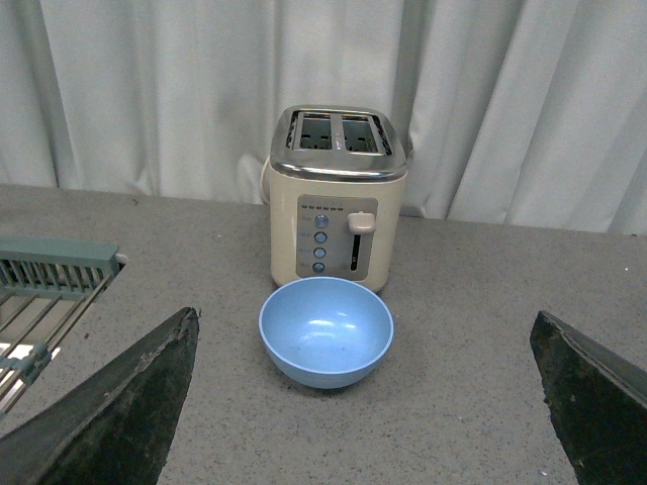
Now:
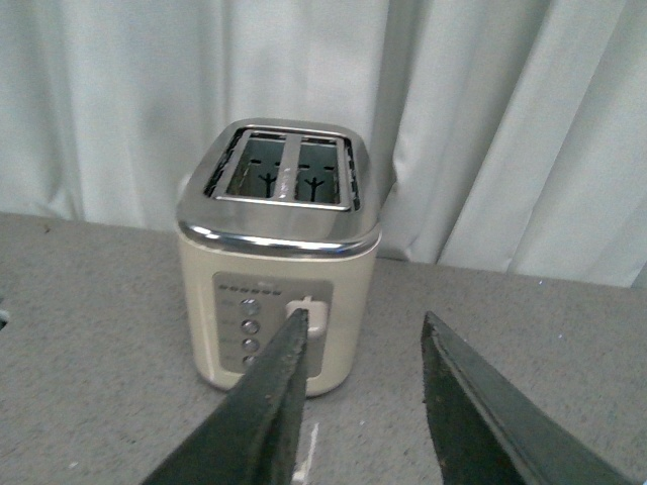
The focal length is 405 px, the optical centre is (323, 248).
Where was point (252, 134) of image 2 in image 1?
[305, 115]
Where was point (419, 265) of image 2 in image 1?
[432, 220]
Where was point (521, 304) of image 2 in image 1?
[515, 245]
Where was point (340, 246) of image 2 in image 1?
[381, 174]
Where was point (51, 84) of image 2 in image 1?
[142, 87]
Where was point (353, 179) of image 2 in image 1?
[383, 140]
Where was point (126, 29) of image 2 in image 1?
[207, 42]
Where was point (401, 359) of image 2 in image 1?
[422, 279]
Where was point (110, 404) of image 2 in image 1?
[216, 307]
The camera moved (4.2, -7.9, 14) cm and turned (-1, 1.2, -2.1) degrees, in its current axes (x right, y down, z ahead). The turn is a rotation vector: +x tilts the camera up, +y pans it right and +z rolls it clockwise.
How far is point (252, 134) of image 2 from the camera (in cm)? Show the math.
In image 1: (305, 115)
Lens distortion: small
Without the rotation = (305, 115) rotated by (1, -1.2, 2.1) degrees = (301, 106)
Shift in x = 301 - 252 = 49 px
Pixels from centre = 301 - 323 = -22 px
Depth = (focal length * move right - pixels from centre * move ahead) / shift = (405 * 4.2 - (-22) * 14) / 49 = (1701 - (-308)) / 49 = 2009 / 49 = 41.0 cm
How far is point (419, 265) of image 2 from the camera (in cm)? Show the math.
In image 1: (432, 220)
Lens distortion: small
Without the rotation = (432, 220) rotated by (1, -1.2, 2.1) degrees = (424, 217)
Shift in y = 217 - 265 = -48 px
Pixels from centre = 217 - 248 = -31 px
Depth = (focal length * move down - pixels from centre * move ahead) / shift = (405 * (-7.9) - (-31) * 14) / (-48) = (-3199.5 - (-434)) / (-48) = -2765.5 / (-48) = 57.6 cm
